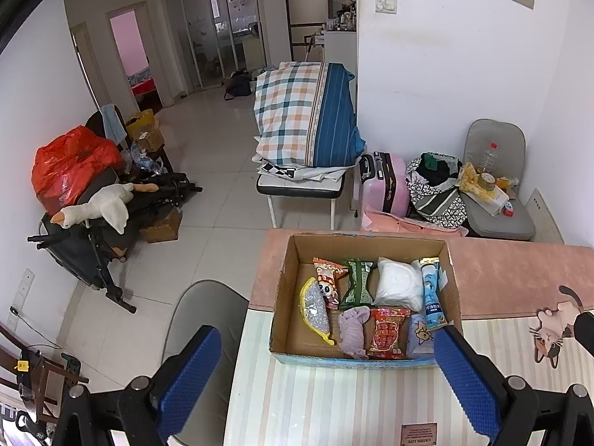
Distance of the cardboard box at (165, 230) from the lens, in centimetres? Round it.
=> 157 cm.
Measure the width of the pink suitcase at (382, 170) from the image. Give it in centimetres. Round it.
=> 21 cm.
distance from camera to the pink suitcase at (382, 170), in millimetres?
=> 1178 mm.
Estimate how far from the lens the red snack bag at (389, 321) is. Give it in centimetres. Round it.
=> 49 cm.
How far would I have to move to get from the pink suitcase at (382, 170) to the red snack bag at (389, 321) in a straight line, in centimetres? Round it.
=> 87 cm.
